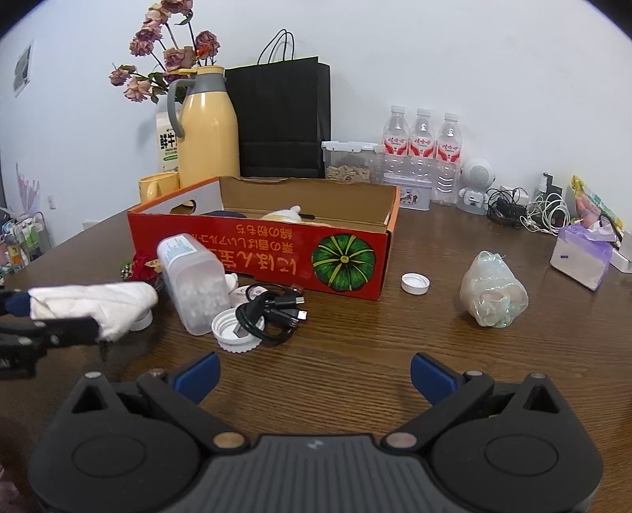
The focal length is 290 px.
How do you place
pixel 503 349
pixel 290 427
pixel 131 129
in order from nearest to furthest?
1. pixel 290 427
2. pixel 503 349
3. pixel 131 129

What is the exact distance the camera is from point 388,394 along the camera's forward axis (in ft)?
0.601

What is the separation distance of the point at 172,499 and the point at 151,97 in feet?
2.698

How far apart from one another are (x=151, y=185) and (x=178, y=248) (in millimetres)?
394

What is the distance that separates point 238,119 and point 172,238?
510 millimetres

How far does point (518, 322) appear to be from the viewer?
0.247 metres

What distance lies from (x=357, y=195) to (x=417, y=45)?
461 mm

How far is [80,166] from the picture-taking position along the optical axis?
940 millimetres

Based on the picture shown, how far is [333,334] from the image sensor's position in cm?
23.7

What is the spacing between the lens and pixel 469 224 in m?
0.517

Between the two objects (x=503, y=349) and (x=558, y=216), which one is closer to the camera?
(x=503, y=349)

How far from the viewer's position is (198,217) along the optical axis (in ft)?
0.929

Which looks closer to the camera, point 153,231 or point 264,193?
point 153,231

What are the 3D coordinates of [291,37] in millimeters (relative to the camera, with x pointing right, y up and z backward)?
(-64, 634, -551)

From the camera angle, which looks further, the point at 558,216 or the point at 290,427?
the point at 558,216

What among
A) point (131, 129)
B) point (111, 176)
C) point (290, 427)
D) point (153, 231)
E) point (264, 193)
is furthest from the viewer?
point (111, 176)

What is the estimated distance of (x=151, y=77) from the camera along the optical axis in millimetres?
539

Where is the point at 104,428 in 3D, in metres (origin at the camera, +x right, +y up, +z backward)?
(-0.049, -0.033, -0.049)

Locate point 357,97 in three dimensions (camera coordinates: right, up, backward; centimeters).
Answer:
(9.9, 45.6, -60.4)

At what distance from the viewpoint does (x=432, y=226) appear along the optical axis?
488mm

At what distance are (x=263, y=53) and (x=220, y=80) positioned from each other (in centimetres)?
22.1

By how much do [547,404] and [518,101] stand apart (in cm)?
76.2

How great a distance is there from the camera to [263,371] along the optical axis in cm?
20.1
